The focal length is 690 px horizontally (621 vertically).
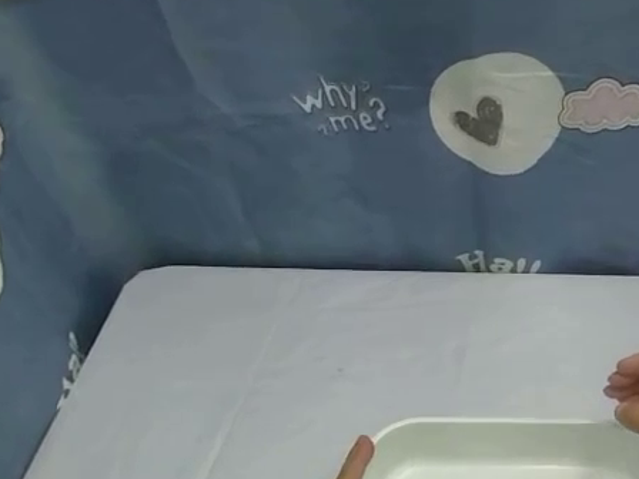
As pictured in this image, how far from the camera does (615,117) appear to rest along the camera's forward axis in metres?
0.61

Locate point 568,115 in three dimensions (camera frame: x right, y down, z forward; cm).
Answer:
(22.4, -12.8, 61.8)

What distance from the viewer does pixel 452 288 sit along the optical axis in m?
0.76

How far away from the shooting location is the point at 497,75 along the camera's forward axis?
593mm

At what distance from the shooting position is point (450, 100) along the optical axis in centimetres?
62.3

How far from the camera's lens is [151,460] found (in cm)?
65.3

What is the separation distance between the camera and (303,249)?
2.707ft

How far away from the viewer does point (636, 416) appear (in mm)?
410

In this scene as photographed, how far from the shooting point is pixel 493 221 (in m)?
0.72

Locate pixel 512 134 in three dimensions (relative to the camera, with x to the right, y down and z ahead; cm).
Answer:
(17.6, -11.0, 63.4)

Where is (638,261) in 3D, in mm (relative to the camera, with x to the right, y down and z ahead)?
(356, 22, 729)

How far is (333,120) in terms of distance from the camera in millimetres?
691
